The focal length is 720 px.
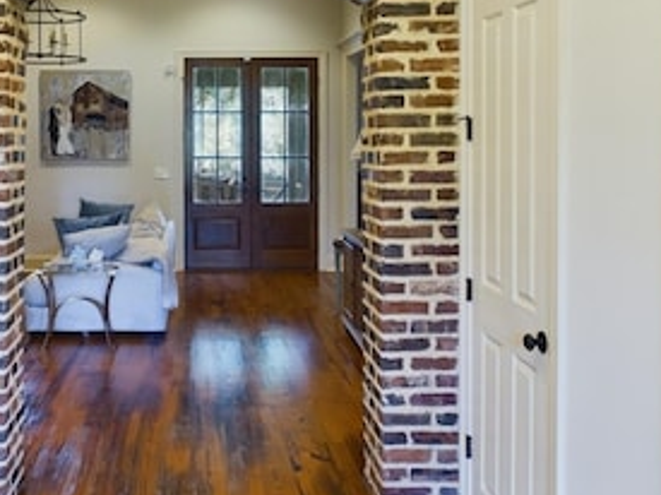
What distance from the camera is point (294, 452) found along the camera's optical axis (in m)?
3.54

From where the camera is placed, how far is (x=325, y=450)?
359cm

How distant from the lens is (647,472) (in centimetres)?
187

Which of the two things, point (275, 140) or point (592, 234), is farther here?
point (275, 140)

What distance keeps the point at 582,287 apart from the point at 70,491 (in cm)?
216

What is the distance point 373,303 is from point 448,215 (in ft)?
1.50

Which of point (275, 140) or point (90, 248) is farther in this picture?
point (275, 140)

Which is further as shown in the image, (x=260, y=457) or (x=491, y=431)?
(x=260, y=457)

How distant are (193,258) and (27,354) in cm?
324

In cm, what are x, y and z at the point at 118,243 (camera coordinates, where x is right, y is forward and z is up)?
(-164, 542, 3)

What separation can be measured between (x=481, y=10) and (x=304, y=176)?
17.7 ft

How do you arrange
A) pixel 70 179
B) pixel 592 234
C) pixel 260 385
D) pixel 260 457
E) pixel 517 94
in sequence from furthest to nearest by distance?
pixel 70 179 → pixel 260 385 → pixel 260 457 → pixel 517 94 → pixel 592 234

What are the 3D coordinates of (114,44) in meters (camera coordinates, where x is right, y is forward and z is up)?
(-2.35, 7.41, 2.21)

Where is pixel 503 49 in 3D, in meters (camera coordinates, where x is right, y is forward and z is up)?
(0.56, 2.53, 0.68)

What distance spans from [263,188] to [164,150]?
1.16 metres

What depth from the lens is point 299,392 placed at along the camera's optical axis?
4343 millimetres

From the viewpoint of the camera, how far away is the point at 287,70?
7762mm

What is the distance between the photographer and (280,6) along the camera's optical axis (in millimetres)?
7602

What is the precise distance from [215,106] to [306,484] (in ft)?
17.2

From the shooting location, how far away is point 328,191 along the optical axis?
803 centimetres

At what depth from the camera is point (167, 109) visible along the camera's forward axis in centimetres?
758

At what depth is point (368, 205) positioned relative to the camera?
3.01 m

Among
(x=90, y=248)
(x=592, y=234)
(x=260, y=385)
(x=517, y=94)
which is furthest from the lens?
(x=90, y=248)
